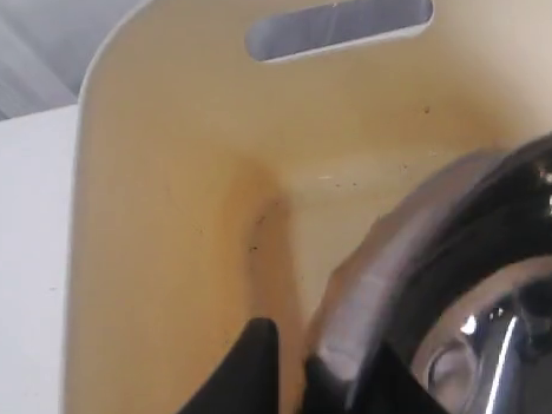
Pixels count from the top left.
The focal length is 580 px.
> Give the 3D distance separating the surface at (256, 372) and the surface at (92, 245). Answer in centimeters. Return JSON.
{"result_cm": 10.8}
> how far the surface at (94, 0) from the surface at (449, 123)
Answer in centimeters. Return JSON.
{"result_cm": 25.2}
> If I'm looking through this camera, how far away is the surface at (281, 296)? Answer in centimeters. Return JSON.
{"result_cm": 30.3}
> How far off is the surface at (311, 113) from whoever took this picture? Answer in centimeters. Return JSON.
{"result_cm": 28.5}
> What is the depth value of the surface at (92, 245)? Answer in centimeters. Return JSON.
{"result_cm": 18.6}
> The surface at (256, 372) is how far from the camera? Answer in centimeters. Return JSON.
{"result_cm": 9.3}
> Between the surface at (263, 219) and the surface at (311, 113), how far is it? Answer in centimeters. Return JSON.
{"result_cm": 7.0}
